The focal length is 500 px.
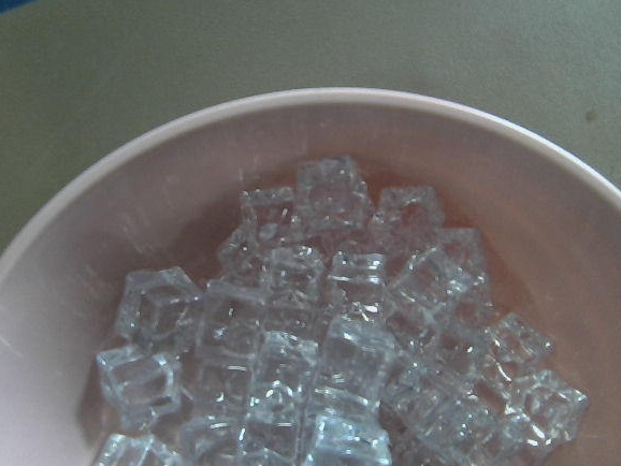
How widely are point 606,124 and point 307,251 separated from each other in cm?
14.0

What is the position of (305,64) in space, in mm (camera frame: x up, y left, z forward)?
(70, 2, 207)

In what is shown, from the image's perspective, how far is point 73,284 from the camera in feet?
0.473

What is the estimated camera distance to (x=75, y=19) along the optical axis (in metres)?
0.206

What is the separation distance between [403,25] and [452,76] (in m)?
0.029

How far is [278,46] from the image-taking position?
20.7 centimetres

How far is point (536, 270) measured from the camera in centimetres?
16.3

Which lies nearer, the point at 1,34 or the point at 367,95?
the point at 367,95

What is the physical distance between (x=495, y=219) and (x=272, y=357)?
0.286ft

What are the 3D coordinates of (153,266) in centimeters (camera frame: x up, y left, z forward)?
(-1.2, 5.7, 17.7)

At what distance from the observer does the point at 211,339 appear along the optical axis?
176 millimetres

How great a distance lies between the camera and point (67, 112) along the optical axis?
0.209 metres

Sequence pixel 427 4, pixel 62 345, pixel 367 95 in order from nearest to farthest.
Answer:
pixel 367 95 → pixel 62 345 → pixel 427 4

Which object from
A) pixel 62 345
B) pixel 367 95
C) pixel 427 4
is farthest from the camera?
pixel 427 4

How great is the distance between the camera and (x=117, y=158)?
0.372 feet

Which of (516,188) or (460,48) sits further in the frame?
(460,48)

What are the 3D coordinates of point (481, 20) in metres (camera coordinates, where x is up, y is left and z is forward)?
(0.087, -0.070, 0.206)

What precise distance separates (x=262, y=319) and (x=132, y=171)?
0.077 metres

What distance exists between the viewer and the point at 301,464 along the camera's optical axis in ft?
0.543

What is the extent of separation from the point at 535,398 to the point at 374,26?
0.156 m

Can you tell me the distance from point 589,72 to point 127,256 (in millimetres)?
196

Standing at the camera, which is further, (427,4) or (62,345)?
(427,4)

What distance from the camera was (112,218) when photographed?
133mm
